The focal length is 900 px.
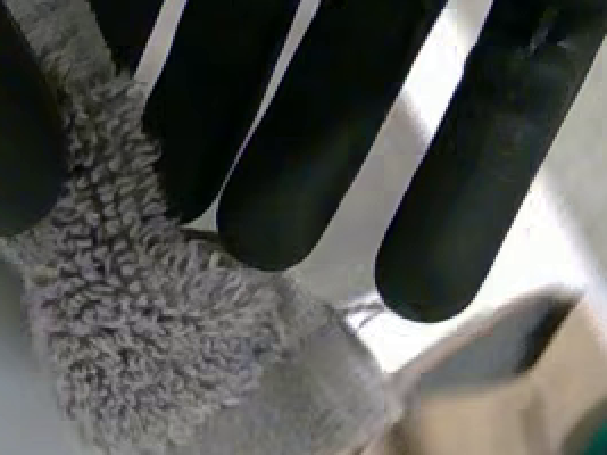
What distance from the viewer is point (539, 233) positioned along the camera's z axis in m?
0.578

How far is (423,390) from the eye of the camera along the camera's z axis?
331 millimetres

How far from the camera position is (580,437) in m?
0.308

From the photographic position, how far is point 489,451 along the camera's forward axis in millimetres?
271

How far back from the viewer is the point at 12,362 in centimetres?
20.4

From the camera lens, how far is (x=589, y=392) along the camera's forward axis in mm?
326
